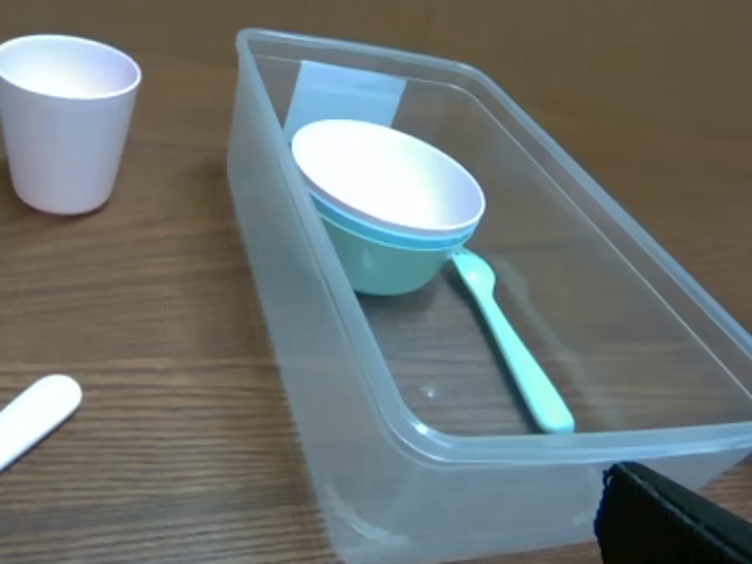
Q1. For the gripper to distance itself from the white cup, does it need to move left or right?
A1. Right.

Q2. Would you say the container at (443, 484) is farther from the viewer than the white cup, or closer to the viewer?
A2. Closer.

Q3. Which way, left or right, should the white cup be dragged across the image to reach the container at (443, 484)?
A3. Right.

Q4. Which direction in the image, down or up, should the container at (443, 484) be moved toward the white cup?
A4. Up.

